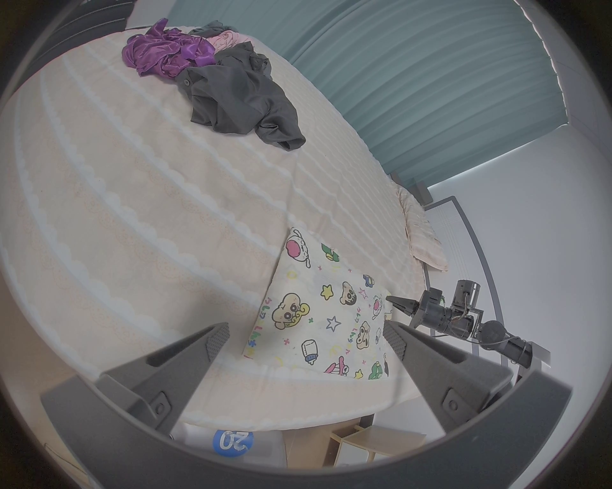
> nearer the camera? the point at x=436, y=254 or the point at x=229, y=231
The point at x=229, y=231
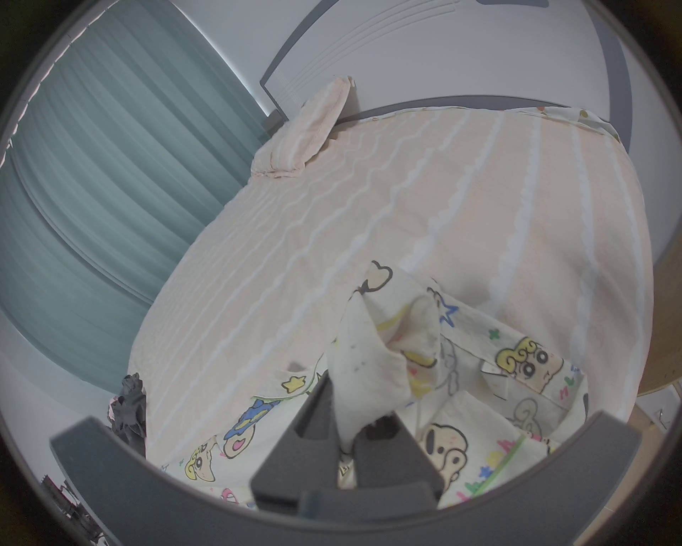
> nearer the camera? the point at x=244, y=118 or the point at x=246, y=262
The point at x=246, y=262
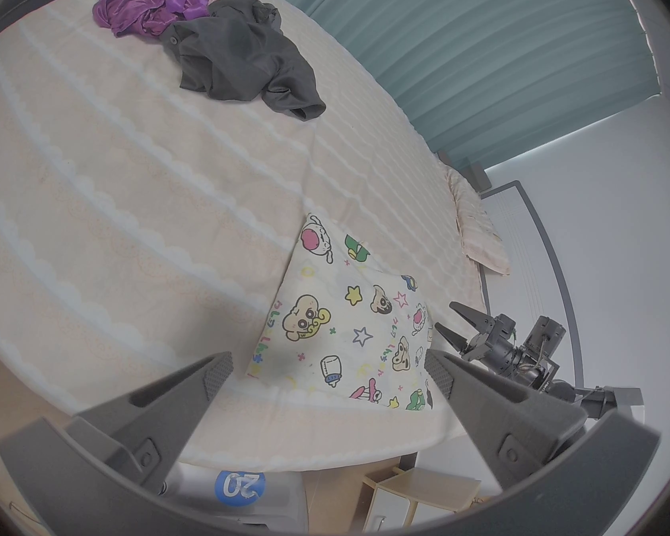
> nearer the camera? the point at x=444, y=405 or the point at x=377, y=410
The point at x=377, y=410
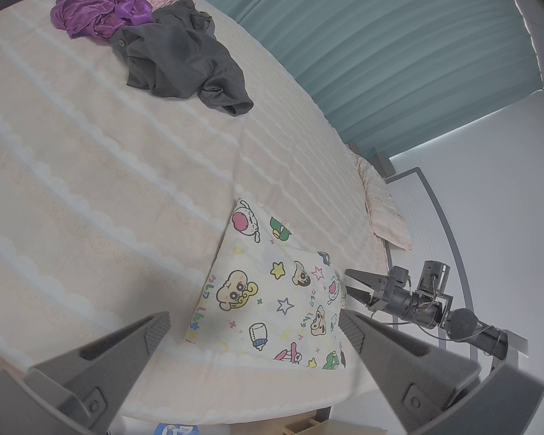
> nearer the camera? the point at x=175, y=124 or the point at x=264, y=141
The point at x=175, y=124
